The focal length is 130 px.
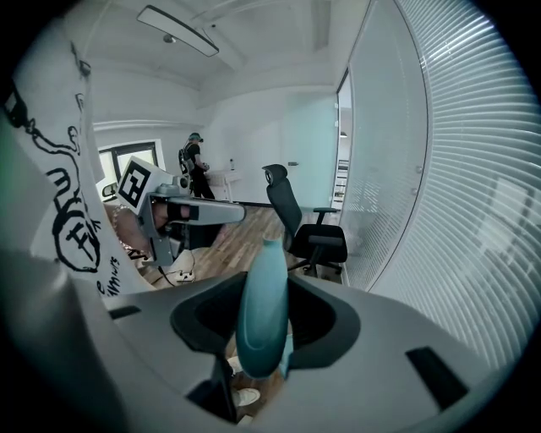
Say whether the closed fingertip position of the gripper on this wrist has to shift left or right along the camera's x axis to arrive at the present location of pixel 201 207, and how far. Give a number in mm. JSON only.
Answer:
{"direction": "left", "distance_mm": 82}

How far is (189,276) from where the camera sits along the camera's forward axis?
1.251m

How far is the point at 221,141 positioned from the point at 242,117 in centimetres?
72.2

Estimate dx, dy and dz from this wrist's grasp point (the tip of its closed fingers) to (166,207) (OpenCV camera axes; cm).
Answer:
(-13.3, -5.9, 3.8)

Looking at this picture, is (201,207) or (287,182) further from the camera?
(287,182)

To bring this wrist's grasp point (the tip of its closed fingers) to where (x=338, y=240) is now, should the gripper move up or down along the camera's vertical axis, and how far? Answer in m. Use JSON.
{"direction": "down", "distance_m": 0.154}

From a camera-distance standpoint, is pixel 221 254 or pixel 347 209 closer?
pixel 347 209

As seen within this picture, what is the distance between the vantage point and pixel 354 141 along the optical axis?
1.169 m

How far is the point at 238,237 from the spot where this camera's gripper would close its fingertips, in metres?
2.046

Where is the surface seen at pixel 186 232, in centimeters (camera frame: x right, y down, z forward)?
(-13.9, 3.4, 18.9)

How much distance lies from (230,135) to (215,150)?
524 millimetres

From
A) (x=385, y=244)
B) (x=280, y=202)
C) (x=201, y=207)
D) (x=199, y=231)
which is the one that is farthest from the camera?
(x=280, y=202)

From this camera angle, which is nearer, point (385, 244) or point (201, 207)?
point (201, 207)

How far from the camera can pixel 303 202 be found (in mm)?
2780

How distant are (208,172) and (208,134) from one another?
971 mm

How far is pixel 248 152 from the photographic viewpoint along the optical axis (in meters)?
2.605

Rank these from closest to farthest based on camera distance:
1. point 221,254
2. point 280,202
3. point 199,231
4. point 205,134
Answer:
point 199,231, point 280,202, point 221,254, point 205,134

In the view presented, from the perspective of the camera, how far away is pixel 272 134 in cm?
231.1

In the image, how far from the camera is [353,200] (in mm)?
1233

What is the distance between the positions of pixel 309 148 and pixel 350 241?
1875 millimetres

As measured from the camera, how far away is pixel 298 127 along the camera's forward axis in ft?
6.977

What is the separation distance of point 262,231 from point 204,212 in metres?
2.076

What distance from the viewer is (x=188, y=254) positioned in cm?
164.5

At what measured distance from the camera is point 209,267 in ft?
4.765

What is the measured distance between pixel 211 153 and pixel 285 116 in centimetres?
192.2

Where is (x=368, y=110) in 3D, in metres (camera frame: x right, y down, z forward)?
(0.854, -0.874, 0.737)

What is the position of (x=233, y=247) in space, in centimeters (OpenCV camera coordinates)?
(-53.3, 52.7, 181.7)
